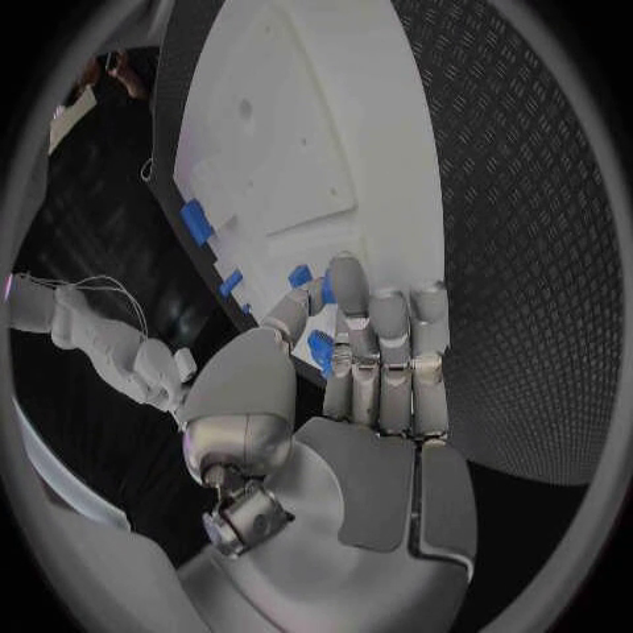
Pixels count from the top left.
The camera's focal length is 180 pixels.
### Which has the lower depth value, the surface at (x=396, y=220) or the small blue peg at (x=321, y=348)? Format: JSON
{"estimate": "surface at (x=396, y=220)"}

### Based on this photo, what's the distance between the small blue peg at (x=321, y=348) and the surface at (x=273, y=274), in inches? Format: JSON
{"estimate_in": 3.8}

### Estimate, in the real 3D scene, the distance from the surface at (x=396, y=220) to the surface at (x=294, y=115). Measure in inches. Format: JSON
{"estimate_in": 3.1}

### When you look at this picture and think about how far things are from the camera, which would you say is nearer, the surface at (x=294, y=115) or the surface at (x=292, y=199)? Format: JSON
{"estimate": "surface at (x=294, y=115)"}

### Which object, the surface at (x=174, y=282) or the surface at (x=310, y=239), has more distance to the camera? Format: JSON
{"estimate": "surface at (x=174, y=282)"}

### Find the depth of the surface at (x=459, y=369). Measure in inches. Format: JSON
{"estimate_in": 5.2}

